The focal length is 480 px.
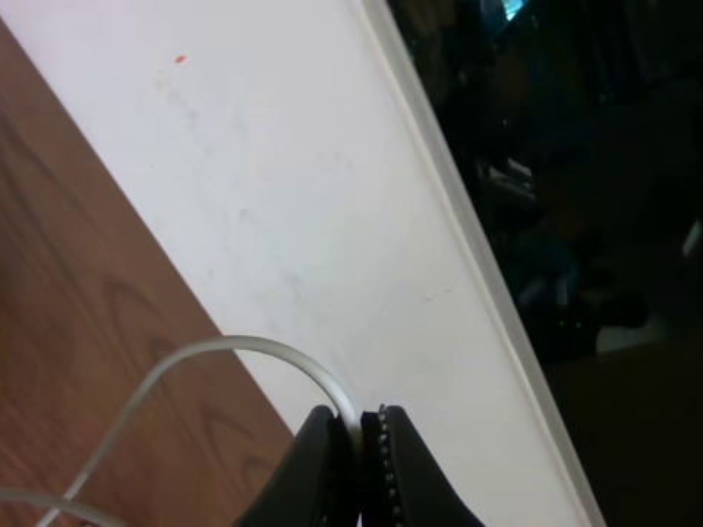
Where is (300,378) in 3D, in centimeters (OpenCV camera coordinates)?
(-7.2, 16.5, 68.5)

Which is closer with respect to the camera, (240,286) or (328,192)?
(328,192)

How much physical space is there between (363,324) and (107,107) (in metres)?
0.399

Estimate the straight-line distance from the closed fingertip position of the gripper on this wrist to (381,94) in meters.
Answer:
0.438

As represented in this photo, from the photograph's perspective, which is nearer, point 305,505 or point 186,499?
point 305,505

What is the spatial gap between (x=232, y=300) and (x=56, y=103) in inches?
12.25

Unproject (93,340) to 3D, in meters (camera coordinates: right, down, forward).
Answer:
(-0.268, 0.080, 0.496)

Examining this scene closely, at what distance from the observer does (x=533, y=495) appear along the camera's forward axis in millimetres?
697

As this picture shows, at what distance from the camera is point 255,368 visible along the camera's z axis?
0.695 meters

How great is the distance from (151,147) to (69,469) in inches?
13.77

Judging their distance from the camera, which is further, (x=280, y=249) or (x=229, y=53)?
(x=280, y=249)

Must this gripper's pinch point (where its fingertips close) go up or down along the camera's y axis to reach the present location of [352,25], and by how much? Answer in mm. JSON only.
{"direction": "up", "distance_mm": 264}

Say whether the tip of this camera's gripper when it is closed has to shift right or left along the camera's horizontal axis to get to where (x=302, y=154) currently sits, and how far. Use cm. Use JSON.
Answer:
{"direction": "left", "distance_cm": 5.4}

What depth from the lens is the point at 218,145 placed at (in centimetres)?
54.3

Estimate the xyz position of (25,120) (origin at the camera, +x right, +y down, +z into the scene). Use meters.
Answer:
(-0.347, -0.152, 0.508)

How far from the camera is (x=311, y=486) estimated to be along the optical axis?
6.4 cm

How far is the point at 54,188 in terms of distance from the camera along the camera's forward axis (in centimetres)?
51.3

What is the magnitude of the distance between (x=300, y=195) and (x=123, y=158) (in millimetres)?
224

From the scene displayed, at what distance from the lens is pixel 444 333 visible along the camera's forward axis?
0.594m

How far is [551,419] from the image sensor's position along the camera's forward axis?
0.652 meters

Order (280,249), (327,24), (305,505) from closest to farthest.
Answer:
(305,505) < (327,24) < (280,249)

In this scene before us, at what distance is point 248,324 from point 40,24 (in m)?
0.421

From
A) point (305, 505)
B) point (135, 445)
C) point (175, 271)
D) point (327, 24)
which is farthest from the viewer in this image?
point (175, 271)

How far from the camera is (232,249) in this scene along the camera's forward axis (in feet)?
1.985

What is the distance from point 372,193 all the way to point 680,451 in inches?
52.44

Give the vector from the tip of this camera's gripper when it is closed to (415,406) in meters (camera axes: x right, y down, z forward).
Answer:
(0.088, 0.165, 0.566)

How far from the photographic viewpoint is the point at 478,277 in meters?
0.553
